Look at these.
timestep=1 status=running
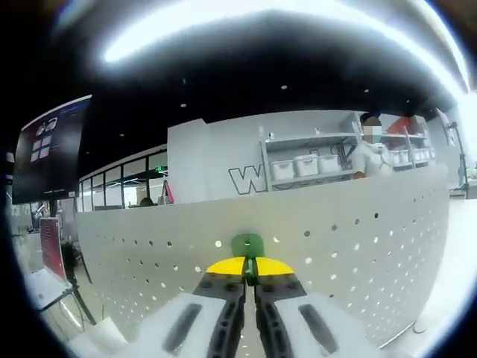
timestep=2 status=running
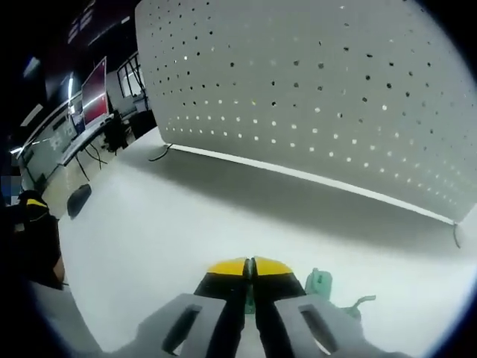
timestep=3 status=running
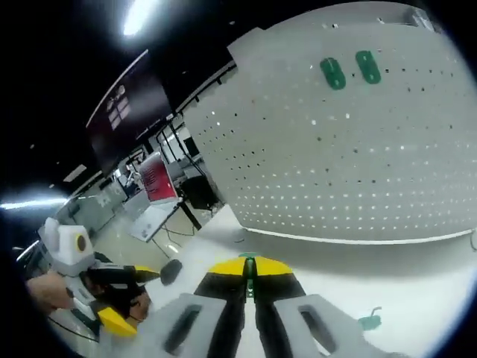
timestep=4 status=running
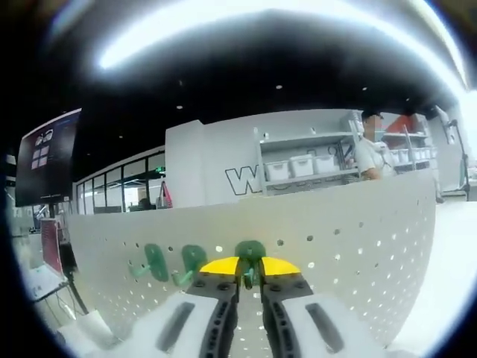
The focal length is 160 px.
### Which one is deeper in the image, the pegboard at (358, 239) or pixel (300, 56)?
Pixel (300, 56)

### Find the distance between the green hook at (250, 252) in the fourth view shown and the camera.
0.12 m

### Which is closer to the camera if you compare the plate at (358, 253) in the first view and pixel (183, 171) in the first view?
The plate at (358, 253) in the first view

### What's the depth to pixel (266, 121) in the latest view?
2.71 m

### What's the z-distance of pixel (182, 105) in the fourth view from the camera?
2.20 m

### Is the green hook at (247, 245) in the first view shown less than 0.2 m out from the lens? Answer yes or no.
Yes

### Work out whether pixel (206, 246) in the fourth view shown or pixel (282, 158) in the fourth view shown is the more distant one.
Pixel (282, 158) in the fourth view shown

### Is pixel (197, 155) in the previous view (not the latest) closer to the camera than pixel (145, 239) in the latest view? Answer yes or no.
No

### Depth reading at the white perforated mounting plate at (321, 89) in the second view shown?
0.13 m

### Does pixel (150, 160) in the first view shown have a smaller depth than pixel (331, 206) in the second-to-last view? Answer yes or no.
No

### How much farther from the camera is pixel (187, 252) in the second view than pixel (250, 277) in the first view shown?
0.06 m

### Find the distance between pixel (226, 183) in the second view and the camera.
0.23 m

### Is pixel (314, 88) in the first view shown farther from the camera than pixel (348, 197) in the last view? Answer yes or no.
Yes

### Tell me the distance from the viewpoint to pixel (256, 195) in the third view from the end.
0.20 m

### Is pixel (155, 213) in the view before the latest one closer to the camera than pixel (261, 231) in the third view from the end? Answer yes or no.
No

